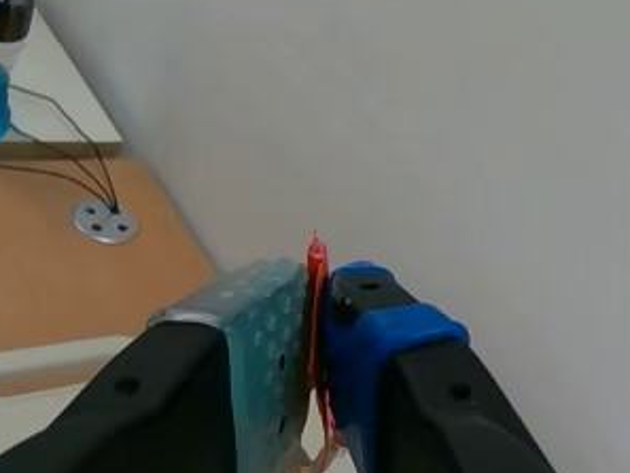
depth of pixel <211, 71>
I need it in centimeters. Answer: About 98.5 cm.
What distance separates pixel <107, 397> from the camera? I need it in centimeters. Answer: About 8.7 cm.
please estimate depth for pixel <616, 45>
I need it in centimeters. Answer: About 58.8 cm.
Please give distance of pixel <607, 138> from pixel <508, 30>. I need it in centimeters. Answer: About 12.6 cm.
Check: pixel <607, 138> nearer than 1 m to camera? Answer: Yep.
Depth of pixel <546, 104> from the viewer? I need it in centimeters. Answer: About 64.0 cm.
